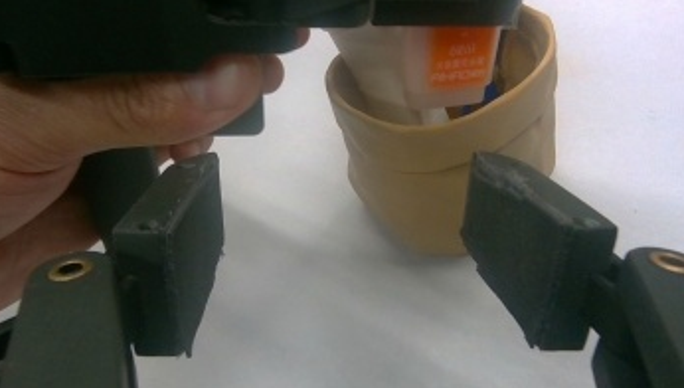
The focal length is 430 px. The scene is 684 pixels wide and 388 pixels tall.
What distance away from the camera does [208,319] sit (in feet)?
0.616

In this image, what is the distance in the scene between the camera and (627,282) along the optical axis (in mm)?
83

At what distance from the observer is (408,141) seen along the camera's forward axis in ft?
0.427

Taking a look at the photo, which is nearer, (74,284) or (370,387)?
(74,284)

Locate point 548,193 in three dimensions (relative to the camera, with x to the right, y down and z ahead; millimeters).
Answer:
(46, 0, 99)

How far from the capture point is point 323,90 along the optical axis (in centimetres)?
27.6

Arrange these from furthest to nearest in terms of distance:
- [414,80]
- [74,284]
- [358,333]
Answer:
[358,333] → [414,80] → [74,284]

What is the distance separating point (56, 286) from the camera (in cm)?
7.2

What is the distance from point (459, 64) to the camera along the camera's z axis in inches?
4.78

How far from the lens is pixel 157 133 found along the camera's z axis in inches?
3.00

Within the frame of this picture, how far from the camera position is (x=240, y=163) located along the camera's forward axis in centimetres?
24.8

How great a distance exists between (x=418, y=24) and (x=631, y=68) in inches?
7.93

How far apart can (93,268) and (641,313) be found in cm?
9.7

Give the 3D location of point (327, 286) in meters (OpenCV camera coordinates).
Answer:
(-0.007, 0.040, 0.188)

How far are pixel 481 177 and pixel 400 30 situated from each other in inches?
1.79

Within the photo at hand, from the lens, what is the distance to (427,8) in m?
0.086

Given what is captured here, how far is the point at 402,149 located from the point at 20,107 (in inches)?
3.83

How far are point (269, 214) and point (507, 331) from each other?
0.120 metres

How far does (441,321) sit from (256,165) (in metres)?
0.133

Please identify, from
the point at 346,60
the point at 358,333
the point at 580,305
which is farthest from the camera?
the point at 358,333

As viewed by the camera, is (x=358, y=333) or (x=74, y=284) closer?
(x=74, y=284)

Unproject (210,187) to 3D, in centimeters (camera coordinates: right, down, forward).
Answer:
(-3.3, -0.2, 10.7)

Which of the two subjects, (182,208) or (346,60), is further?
(346,60)
